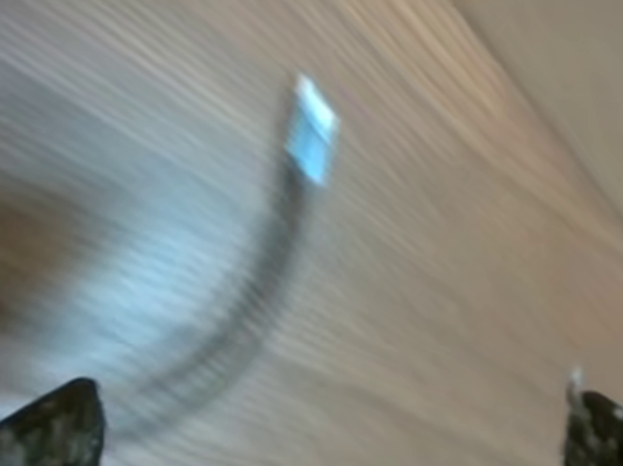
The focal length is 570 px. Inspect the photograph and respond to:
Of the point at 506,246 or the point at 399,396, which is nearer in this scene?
the point at 399,396

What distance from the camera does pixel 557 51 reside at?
249 mm

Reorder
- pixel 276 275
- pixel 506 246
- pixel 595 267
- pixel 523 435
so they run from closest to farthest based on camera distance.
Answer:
pixel 276 275 < pixel 506 246 < pixel 523 435 < pixel 595 267

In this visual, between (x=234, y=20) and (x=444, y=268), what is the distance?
0.469 feet

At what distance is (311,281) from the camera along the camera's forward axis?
21.7 cm

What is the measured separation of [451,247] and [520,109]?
0.084 metres

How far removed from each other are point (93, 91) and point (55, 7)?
24mm

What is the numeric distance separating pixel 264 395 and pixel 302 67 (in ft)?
0.393

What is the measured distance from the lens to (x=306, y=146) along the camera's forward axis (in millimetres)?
210

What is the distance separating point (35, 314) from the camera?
163 millimetres

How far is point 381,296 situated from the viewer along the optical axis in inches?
9.42

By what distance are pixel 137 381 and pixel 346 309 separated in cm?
8.4

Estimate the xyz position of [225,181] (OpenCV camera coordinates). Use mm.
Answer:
(-29, -17, 193)

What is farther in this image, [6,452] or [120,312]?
[120,312]

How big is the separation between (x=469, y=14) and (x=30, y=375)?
0.222 m

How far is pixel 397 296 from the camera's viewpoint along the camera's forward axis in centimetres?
24.4

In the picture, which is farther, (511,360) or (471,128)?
(511,360)

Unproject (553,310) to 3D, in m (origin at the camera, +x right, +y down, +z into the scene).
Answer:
(0.137, 0.044, 0.317)

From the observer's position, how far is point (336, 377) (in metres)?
0.228

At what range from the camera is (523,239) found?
29.5 cm

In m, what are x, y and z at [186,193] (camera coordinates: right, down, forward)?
(-0.040, -0.013, 0.185)

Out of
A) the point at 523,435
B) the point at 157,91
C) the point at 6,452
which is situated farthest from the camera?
the point at 523,435

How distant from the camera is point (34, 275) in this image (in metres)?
0.162
